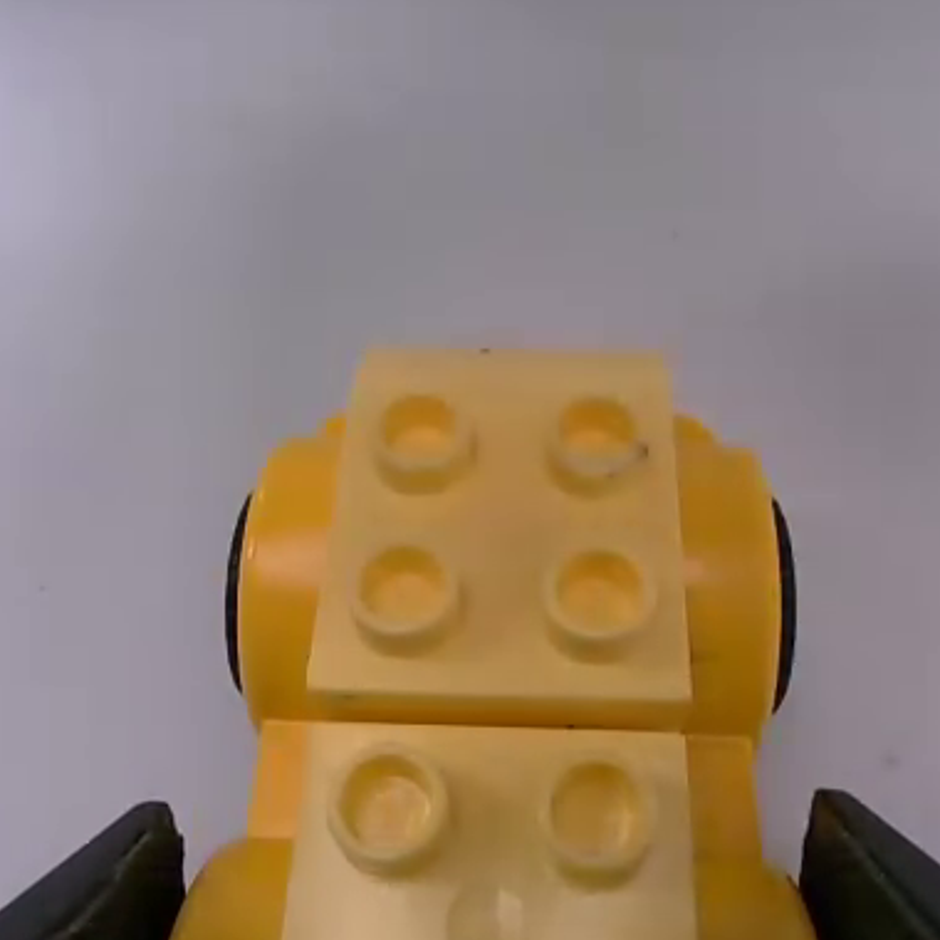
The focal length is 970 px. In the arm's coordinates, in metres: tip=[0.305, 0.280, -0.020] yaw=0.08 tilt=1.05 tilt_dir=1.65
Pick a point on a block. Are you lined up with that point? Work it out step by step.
Block: pixel (488, 926)
Where the gripper would land if lowered straight down: (495, 854)
Offset right in the image ≈ 0.000 m
Offset up in the image ≈ -0.010 m
Image right, in the arm's axes = (cos(yaw), sin(yaw)) = (cos(0.08), sin(0.08)) = (0.997, 0.080)
Image up, in the arm's axes = (-sin(yaw), cos(yaw)) = (-0.080, 0.997)
Move = offset right × image right + offset up × image up = 0.000 × (0.997, 0.080) + (-0.010) × (-0.080, 0.997) = (0.001, -0.010) m
New position = tip + move = (0.305, 0.280) + (0.001, -0.010) = (0.306, 0.270) m
Length of the move = √(0.001² + (-0.010)²) = 0.010 m
Lined up (within 0.02 m)? 0.010 < 0.02, so yes
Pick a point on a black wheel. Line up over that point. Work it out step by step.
Black wheel: pixel (790, 592)
Where the gripper would land if lowered straight down: (495, 854)
Offset right in the image ≈ 0.032 m
Offset up in the image ≈ 0.025 m
Image right, in the arm's axes = (cos(yaw), sin(yaw)) = (cos(0.08), sin(0.08)) = (0.997, 0.080)
Image up, in the arm's axes = (-sin(yaw), cos(yaw)) = (-0.080, 0.997)
Move = offset right × image right + offset up × image up = 0.032 × (0.997, 0.080) + 0.025 × (-0.080, 0.997) = (0.030, 0.027) m
New position = tip + move = (0.305, 0.280) + (0.030, 0.027) = (0.335, 0.307) m
Length of the move = √(0.030² + 0.027²) = 0.040 m
Already lined up (within 0.02 m)? 0.040 ≥ 0.02, so no
